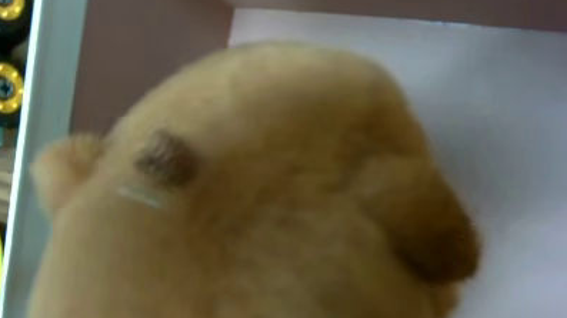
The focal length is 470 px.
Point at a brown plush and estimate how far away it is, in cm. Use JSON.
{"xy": [259, 260], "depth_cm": 6.6}
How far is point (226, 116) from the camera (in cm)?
7.7
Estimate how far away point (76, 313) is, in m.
0.063
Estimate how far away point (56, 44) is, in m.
0.103
